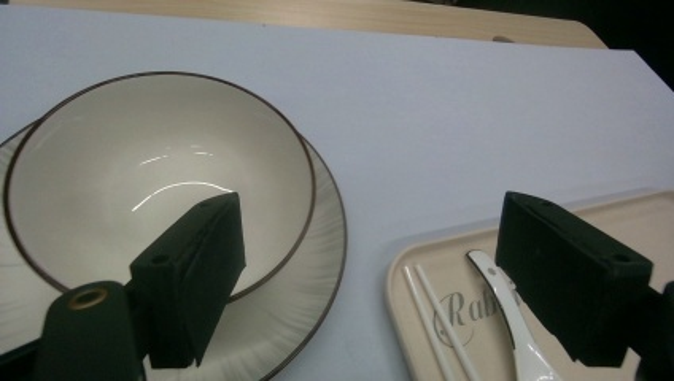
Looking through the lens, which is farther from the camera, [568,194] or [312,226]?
[568,194]

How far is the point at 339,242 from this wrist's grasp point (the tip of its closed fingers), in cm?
8.5

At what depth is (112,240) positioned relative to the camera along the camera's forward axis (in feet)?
0.620

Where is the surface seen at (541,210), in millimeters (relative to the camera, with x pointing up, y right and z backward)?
(-5, 50, -85)

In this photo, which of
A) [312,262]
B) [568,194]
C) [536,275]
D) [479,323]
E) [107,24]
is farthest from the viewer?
[568,194]

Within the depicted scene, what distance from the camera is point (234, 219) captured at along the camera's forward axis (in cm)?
9.2

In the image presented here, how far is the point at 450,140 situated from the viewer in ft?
1.031

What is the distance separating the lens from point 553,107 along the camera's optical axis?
396 millimetres

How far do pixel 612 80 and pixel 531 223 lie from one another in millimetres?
543

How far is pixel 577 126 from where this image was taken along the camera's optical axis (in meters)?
0.390

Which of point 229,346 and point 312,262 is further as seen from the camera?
point 312,262

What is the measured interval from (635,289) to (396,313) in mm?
156

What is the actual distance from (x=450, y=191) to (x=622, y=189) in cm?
21.3

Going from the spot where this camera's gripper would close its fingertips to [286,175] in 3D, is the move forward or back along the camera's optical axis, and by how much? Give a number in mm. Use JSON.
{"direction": "forward", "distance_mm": 66}

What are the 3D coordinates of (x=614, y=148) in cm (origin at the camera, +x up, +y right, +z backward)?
(4.8, 31.6, -39.0)

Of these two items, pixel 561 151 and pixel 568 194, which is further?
pixel 561 151

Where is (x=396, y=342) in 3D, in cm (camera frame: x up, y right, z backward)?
(-9.1, 3.6, -20.7)

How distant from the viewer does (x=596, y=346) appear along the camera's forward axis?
6.7cm

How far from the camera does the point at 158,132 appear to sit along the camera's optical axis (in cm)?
18.1

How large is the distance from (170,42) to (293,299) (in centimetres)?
22.8

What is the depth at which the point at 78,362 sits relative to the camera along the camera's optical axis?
0.048 metres

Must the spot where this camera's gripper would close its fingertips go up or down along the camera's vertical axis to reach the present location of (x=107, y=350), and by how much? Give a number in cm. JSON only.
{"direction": "down", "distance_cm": 1.6}

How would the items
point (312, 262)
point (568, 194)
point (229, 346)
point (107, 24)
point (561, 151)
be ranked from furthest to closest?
point (561, 151) > point (568, 194) > point (107, 24) > point (312, 262) > point (229, 346)

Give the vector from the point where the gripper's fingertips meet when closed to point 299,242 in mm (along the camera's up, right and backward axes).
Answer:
(-14, -25, -30)

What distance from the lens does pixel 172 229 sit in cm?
7.6

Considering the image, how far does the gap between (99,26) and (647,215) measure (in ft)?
1.708

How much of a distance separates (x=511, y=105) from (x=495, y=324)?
24.5cm
